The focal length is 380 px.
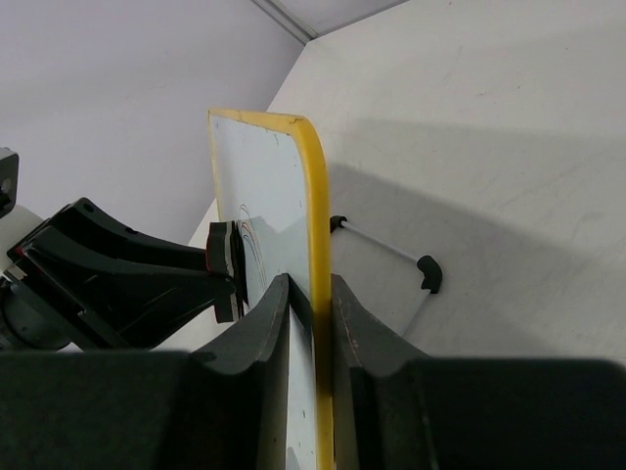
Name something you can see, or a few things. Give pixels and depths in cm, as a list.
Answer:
- eraser [227, 269]: 25.8 cm

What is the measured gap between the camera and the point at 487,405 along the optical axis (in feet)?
0.10

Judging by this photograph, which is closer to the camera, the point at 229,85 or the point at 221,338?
the point at 221,338

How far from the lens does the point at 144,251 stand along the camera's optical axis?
0.884 feet

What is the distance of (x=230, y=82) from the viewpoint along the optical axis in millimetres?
806

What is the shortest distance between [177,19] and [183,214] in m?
0.39

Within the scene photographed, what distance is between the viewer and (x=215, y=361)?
6.9cm

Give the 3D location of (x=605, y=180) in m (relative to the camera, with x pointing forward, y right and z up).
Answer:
(0.183, 0.141, 0.029)

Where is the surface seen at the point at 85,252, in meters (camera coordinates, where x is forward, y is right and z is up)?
(0.232, -0.140, -0.007)

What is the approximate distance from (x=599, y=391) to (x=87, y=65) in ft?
2.89

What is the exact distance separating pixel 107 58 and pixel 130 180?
234 millimetres

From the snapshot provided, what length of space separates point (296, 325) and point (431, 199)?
176 mm

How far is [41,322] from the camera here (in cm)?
24.3

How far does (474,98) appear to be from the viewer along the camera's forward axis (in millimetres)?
286

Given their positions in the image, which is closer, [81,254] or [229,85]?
[81,254]

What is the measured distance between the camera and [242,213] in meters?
0.24

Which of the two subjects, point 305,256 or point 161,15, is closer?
point 305,256

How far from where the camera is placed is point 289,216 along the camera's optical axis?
133mm
